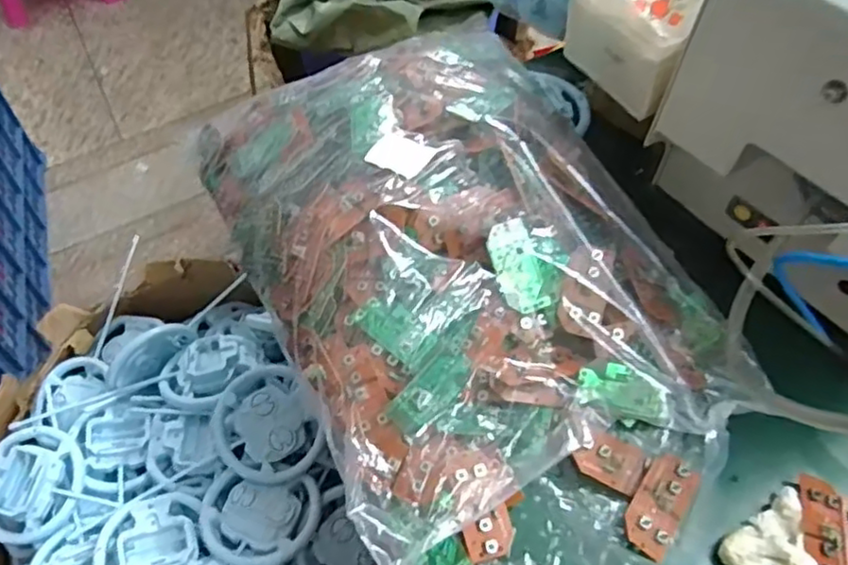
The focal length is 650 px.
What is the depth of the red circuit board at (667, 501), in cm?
38.5
